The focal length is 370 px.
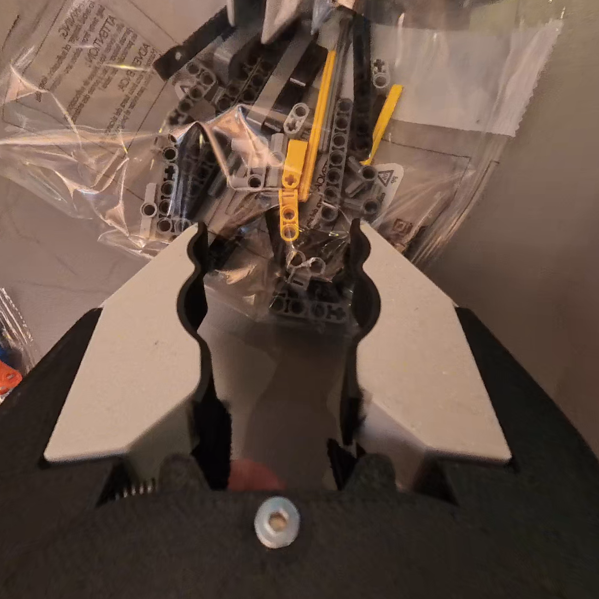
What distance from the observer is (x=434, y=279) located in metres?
0.157

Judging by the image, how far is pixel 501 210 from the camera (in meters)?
0.159

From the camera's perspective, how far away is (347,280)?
5.84 inches

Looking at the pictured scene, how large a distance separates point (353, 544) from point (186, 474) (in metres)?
0.026

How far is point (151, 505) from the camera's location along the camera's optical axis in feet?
0.173

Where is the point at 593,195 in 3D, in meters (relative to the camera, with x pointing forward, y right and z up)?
(0.159, 0.123, 0.045)

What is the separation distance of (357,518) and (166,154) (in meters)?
0.150

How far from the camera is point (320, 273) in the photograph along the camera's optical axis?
5.63 inches

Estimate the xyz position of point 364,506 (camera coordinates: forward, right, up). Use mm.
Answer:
(54, 9, -27)

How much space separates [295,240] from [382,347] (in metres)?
0.079

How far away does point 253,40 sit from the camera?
0.500 feet

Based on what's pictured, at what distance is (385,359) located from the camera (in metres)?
0.080

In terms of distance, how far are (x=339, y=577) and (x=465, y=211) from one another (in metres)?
0.147

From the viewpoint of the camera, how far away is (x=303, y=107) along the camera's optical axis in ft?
0.501

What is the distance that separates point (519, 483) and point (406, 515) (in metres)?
0.021

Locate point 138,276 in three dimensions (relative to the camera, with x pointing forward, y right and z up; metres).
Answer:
(0.099, -0.045, 0.007)

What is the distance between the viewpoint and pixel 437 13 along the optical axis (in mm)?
161
